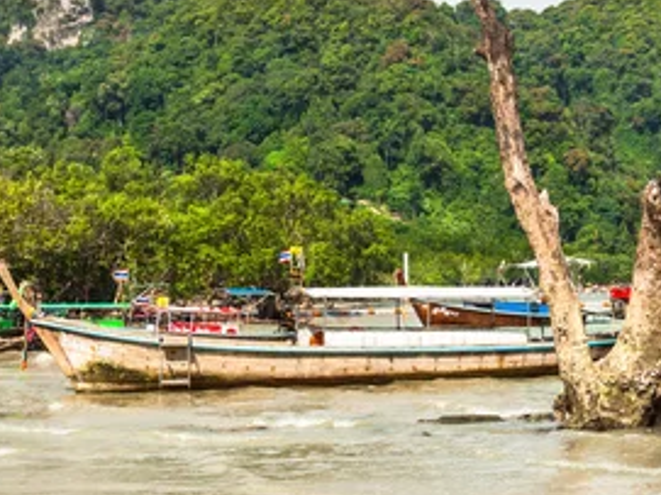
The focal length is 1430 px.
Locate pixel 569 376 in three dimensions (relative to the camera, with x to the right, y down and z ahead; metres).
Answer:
(3.39, 1.83, 20.39)

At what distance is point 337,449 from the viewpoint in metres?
20.0

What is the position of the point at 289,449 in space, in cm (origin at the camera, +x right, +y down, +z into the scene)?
(-57, 281, 2004)

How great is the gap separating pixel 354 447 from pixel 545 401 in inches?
294

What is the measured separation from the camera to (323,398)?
28.2m

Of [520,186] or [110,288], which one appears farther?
[110,288]

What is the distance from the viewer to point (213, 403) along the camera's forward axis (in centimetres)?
2738

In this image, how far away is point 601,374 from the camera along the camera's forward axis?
20.1 meters

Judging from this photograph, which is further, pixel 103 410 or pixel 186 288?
pixel 186 288

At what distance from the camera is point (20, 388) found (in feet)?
106

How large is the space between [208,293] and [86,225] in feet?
20.5

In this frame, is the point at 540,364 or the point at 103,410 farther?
the point at 540,364

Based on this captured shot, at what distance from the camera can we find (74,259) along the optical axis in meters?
65.0

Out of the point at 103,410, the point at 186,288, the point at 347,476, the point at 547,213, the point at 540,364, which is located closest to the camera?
the point at 347,476

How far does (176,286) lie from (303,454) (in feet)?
159

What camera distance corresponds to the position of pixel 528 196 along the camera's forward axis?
68.7 feet

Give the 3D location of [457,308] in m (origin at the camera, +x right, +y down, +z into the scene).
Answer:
(4.06, 1.95, 45.92)

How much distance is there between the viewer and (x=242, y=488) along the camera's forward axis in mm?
16288

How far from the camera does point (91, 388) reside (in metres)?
29.8

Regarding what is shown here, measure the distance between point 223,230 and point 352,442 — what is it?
5038 cm

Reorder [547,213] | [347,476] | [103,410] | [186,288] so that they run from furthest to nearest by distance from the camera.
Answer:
[186,288] > [103,410] > [547,213] > [347,476]

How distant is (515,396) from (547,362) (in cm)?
319

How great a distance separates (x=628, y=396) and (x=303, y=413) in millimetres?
7193
